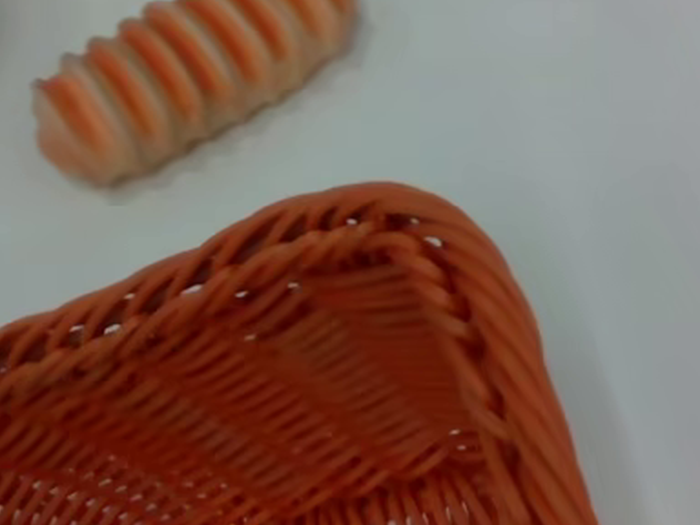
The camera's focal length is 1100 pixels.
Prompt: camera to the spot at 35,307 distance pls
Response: 41.2 centimeters

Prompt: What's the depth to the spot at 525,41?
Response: 48.7 centimeters

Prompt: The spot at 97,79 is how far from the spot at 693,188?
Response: 23.5 centimeters

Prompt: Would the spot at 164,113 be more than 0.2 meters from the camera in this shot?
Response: Yep

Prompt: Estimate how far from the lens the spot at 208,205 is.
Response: 43.9 centimeters

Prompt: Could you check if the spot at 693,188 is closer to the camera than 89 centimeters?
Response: Yep

